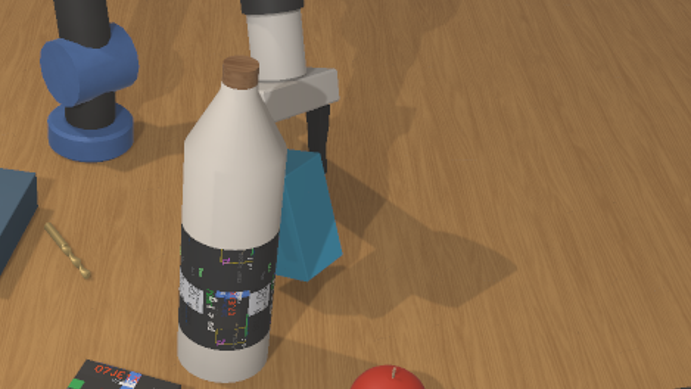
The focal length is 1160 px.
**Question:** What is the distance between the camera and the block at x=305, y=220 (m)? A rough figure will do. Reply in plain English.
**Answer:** The block at x=305, y=220 lies at roughly 1.1 m from the camera.

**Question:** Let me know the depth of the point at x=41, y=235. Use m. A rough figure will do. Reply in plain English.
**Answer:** The point at x=41, y=235 sits 1.2 m from the camera.

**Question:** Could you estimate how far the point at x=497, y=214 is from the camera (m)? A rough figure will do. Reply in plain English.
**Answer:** The z-distance from the camera to the point at x=497, y=214 is 1.4 m.

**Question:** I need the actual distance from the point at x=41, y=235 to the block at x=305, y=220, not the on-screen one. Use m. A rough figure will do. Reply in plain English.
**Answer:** A straight line from the point at x=41, y=235 to the block at x=305, y=220 would be 0.3 m long.

